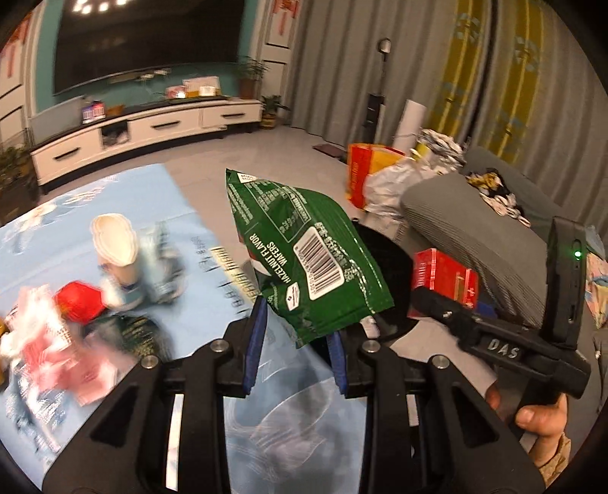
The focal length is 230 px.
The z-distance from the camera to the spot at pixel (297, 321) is 10.0 cm.
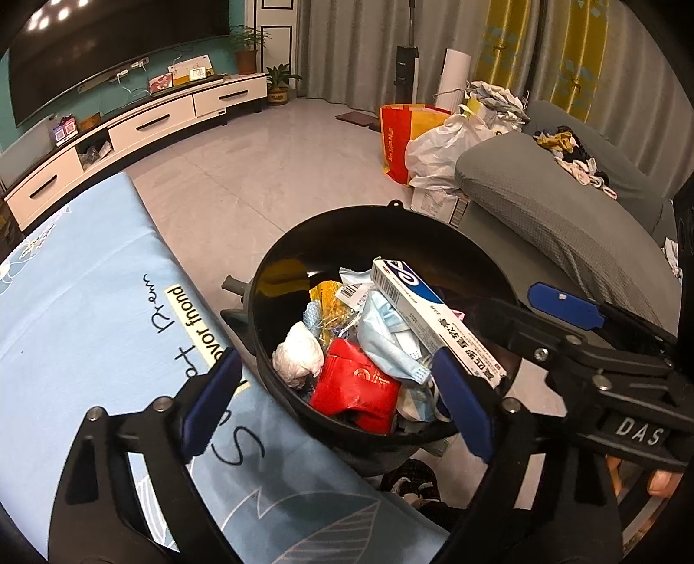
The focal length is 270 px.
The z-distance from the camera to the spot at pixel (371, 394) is 18.8 cm.
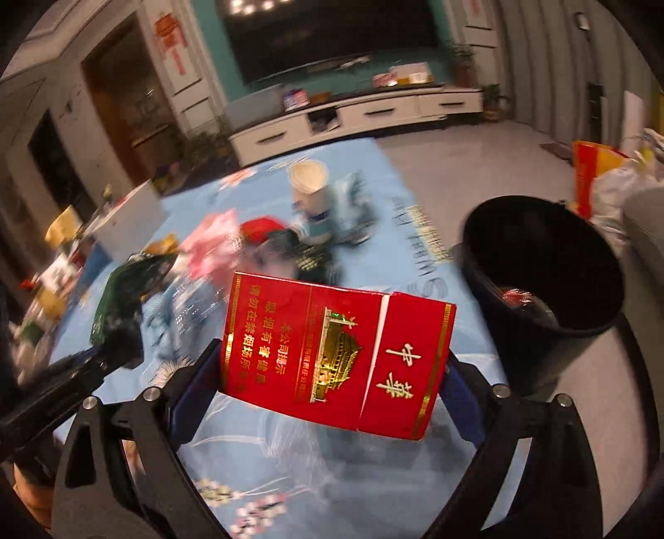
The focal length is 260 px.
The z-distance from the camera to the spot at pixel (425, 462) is 12.3 cm.
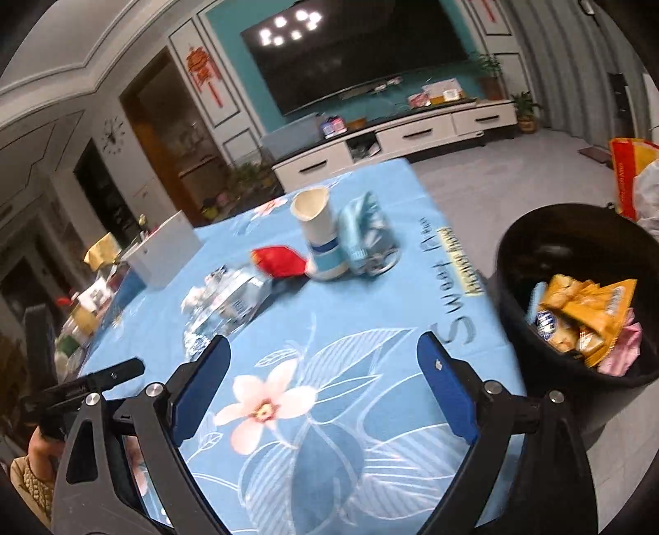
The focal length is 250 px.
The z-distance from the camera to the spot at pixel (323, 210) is 21.2 cm.
